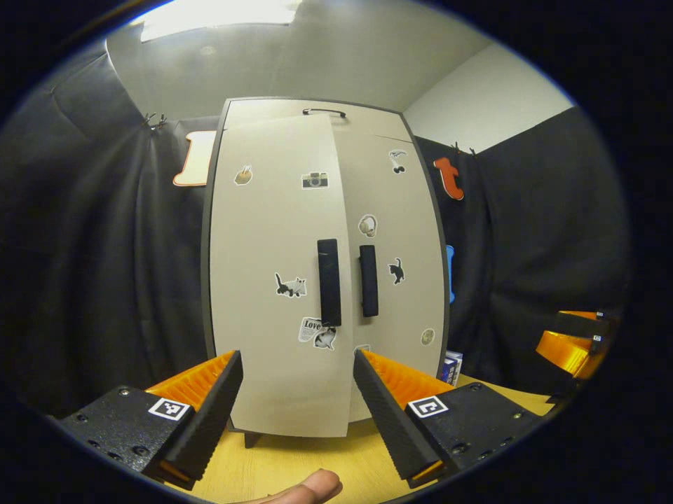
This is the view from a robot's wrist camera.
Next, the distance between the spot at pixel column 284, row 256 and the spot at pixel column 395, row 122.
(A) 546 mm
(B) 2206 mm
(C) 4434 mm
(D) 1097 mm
A
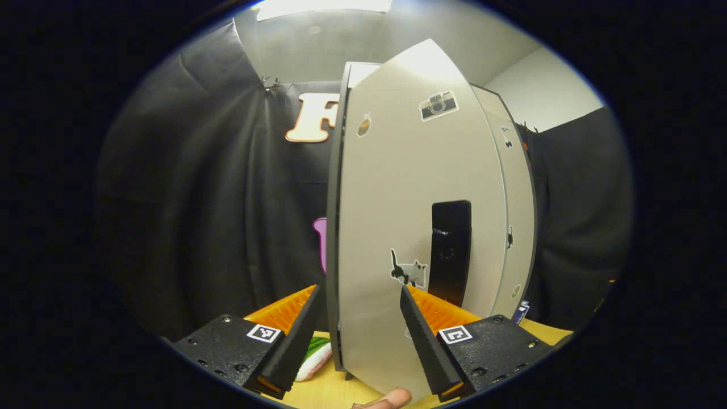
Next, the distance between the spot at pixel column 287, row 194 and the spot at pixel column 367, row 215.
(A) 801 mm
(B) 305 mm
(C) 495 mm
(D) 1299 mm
C
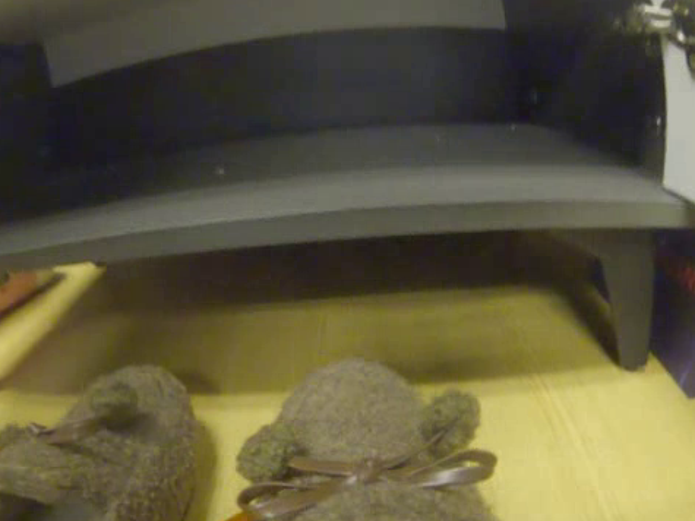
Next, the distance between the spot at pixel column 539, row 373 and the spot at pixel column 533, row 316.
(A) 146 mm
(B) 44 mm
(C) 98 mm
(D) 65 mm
D
